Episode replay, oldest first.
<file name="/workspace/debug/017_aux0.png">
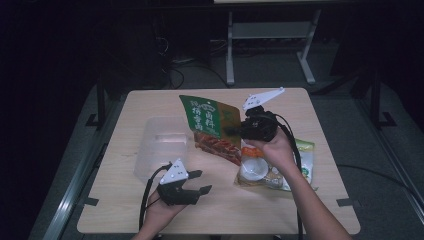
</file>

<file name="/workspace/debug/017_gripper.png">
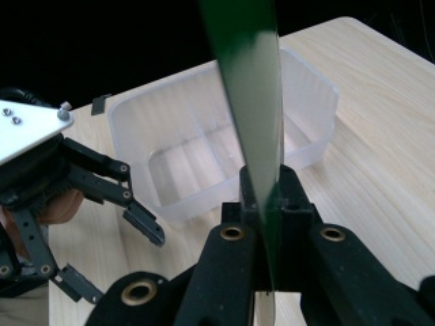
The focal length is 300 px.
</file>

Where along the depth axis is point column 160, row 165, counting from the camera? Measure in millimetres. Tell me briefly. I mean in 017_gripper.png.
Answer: Looks like 403 mm.
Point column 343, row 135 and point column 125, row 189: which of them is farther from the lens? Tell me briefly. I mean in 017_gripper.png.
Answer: Looks like point column 343, row 135.
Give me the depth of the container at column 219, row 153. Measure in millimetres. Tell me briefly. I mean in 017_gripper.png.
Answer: I'd say 400 mm.
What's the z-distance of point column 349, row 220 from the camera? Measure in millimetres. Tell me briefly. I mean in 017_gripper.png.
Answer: Depth: 308 mm.
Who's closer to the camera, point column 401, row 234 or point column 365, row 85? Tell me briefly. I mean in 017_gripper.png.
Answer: Point column 401, row 234 is the nearer one.
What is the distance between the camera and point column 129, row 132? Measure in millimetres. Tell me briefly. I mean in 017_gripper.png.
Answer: About 370 mm.
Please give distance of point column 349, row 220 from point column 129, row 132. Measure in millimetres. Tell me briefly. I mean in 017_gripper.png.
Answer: approx 276 mm
